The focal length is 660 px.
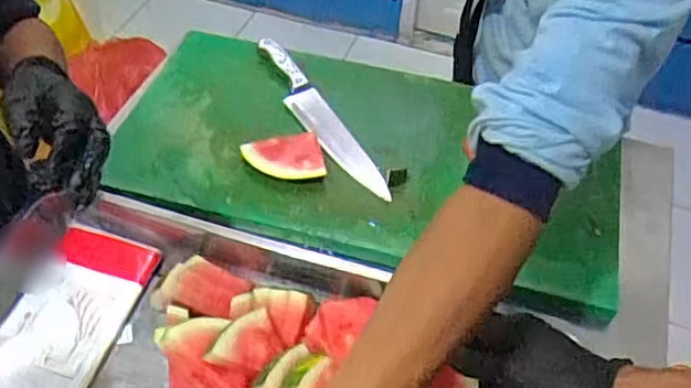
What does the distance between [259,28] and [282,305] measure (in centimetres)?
228.4

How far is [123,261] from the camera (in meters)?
0.707

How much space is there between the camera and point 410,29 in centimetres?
263.0

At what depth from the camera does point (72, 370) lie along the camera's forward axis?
2.004ft

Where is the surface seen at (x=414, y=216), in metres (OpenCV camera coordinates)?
(0.079, 0.026, 0.760)

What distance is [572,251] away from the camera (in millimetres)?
712

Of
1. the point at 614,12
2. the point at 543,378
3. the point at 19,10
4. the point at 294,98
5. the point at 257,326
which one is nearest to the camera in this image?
the point at 614,12

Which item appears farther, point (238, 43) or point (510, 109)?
point (238, 43)

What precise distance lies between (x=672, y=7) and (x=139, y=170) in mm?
565

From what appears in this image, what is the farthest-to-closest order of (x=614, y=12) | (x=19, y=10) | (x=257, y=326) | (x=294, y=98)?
(x=294, y=98) → (x=19, y=10) → (x=257, y=326) → (x=614, y=12)

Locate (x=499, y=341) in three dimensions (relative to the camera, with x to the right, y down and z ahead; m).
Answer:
(0.129, 0.124, 0.556)

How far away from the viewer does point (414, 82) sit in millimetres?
877

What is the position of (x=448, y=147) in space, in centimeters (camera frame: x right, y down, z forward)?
(12.6, -5.7, 80.7)

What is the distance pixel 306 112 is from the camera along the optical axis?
83.6cm

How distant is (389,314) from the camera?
1.472ft

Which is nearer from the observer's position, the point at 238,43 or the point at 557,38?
the point at 557,38

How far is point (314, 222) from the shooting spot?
0.738 meters

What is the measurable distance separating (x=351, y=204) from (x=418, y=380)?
13.88 inches

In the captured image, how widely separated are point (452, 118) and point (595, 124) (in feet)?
1.272

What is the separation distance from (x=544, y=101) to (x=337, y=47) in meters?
2.350

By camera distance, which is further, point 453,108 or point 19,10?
point 453,108

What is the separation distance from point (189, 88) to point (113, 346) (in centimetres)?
36.3

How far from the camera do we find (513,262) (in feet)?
1.469
